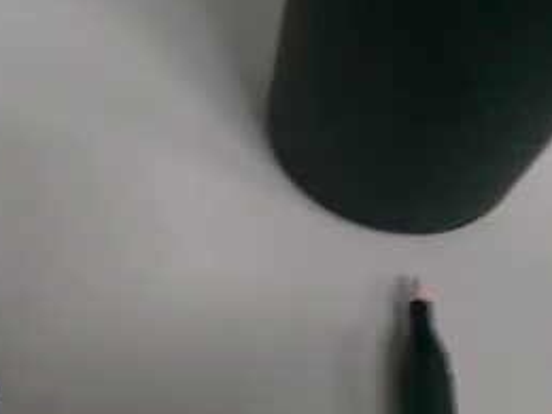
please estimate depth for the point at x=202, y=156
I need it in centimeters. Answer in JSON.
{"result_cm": 20.7}

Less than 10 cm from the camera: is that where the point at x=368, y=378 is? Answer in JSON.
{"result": false}

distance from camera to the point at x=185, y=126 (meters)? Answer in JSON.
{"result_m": 0.210}

